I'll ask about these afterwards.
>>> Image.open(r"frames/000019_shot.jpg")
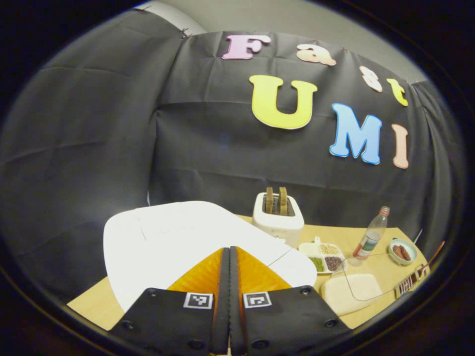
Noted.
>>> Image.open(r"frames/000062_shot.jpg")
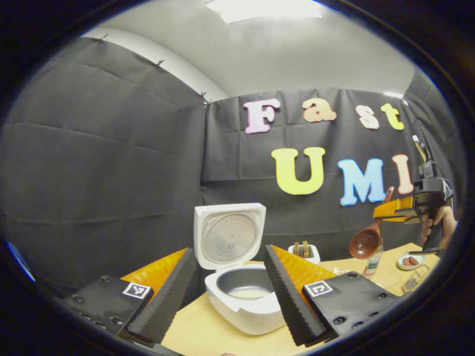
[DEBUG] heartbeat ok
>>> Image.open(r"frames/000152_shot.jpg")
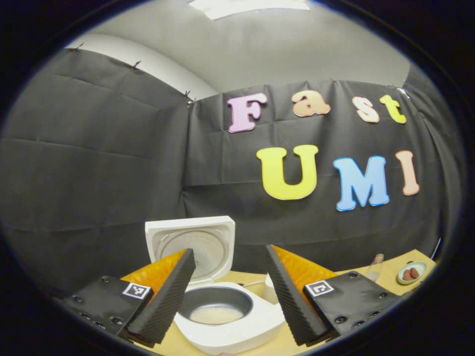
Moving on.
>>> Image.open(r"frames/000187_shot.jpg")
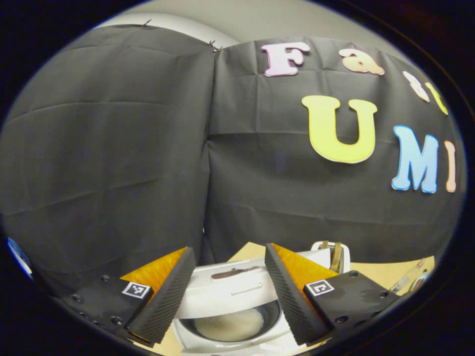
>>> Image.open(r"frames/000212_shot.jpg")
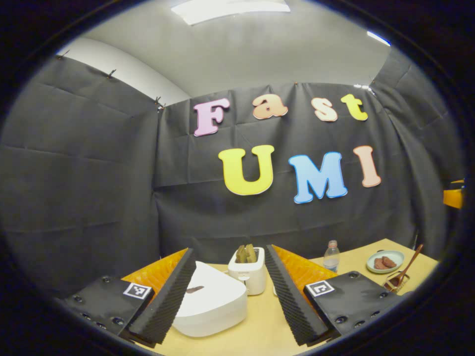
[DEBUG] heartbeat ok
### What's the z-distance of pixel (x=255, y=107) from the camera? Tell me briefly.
Roughly 105 cm.

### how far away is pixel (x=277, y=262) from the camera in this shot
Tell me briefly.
Its depth is about 11 cm.

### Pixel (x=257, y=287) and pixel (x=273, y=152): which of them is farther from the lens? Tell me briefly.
It's pixel (x=273, y=152).

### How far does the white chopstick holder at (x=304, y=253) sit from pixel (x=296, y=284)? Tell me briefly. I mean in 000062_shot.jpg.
Close to 63 cm.

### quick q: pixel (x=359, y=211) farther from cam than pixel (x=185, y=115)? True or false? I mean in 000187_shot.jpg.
False

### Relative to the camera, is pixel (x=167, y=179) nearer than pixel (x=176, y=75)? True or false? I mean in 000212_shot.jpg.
True

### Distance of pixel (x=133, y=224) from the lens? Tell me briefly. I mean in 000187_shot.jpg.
58 cm.

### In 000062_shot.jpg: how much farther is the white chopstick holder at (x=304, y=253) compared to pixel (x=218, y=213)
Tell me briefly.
About 12 cm.

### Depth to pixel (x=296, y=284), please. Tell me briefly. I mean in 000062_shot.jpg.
Depth: 8 cm.

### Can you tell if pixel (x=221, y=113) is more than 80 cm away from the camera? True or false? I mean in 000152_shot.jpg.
True

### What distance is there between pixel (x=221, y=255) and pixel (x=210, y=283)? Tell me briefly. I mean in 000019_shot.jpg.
The distance is about 5 cm.

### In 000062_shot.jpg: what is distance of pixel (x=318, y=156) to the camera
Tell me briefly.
The camera is 91 cm from pixel (x=318, y=156).

